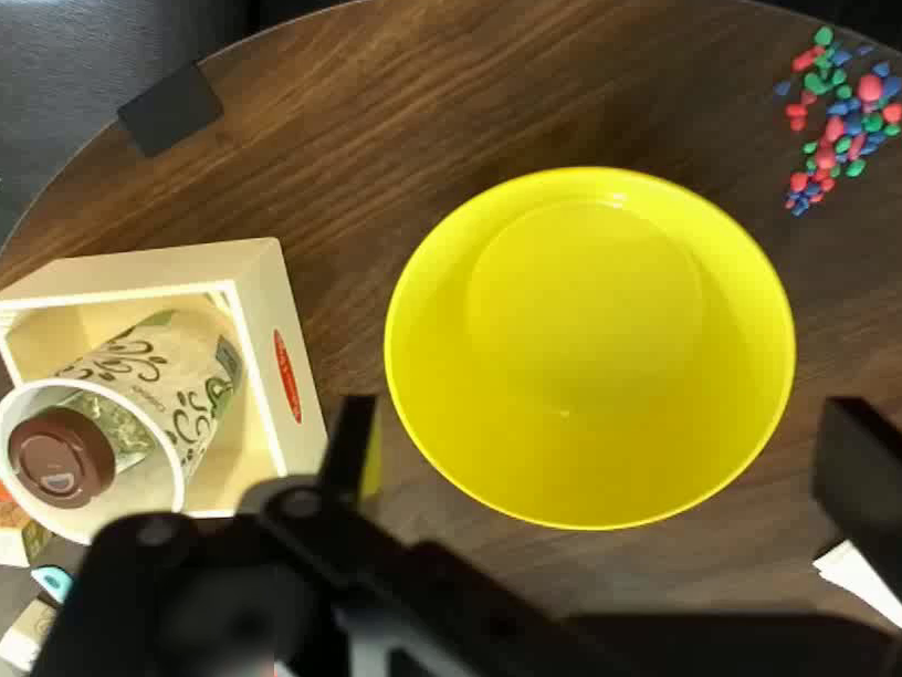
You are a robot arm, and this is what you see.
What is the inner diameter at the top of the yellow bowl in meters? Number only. 0.166
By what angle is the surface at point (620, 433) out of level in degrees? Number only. 66
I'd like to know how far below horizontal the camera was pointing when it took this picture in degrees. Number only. 63
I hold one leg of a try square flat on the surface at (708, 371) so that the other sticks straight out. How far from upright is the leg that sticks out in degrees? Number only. 65
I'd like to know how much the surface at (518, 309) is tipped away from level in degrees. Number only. 2
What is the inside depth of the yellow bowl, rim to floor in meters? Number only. 0.061
